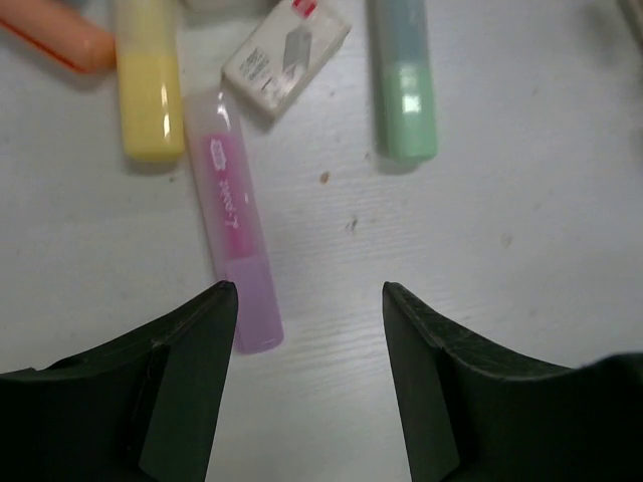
the pink highlighter at <233, 225> distance to camera: 173 mm
small white staple box position in the image: <286, 55>
